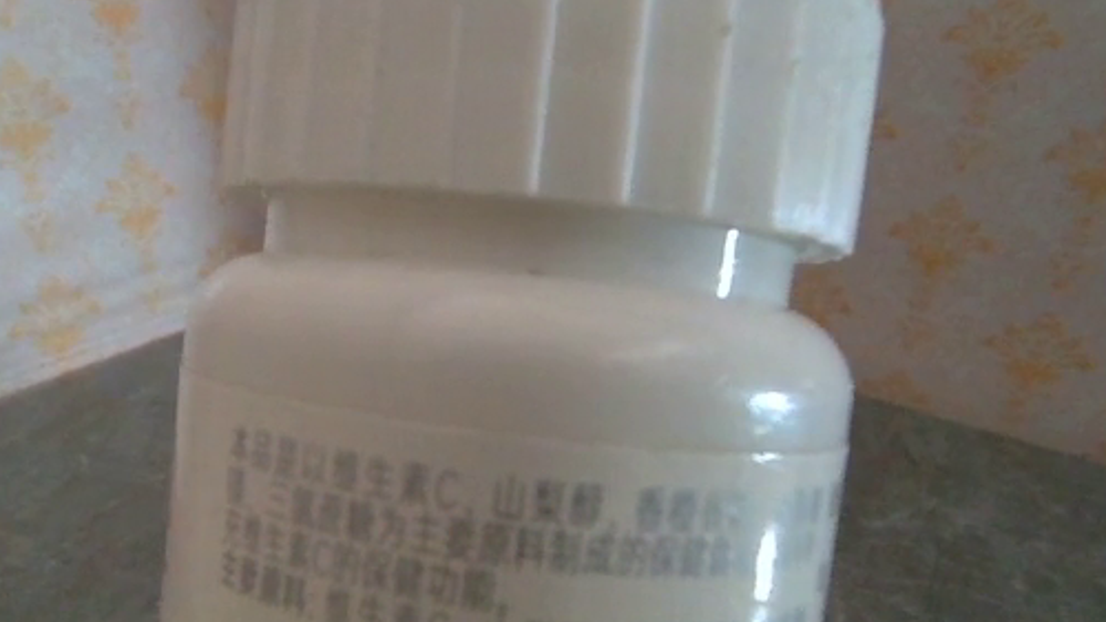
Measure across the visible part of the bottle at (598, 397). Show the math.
Real size: about 4.5 cm
Opposite edges: (181, 364), (849, 418)
Size in pixels = sqrt((849 - 181)^2 + (418 - 364)^2) = 670 px
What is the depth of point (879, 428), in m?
0.527
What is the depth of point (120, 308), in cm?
57.3
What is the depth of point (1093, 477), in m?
0.486
